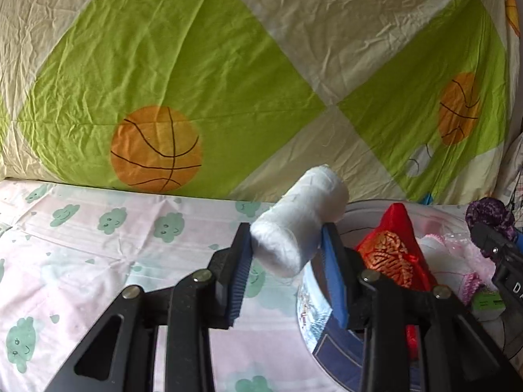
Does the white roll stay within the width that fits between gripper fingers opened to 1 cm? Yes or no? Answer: no
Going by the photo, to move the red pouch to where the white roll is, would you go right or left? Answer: left
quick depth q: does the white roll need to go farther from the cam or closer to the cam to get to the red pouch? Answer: farther
